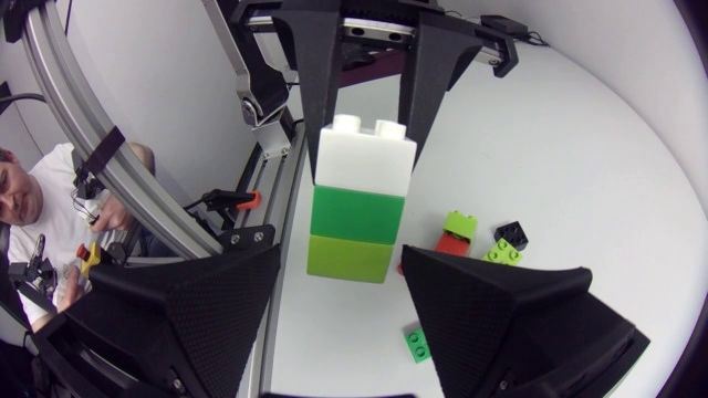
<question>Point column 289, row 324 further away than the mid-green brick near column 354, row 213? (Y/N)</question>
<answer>Y</answer>
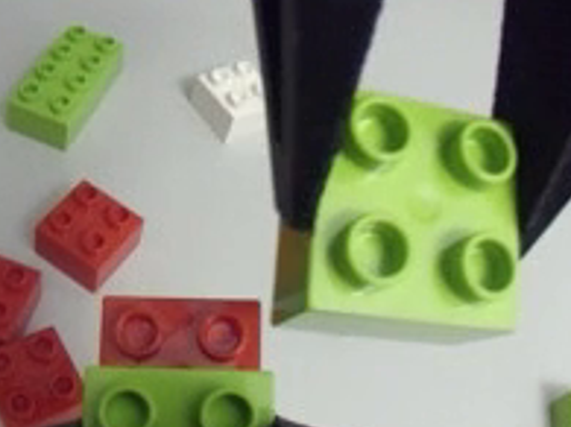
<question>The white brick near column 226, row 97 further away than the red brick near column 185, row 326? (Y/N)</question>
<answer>Y</answer>
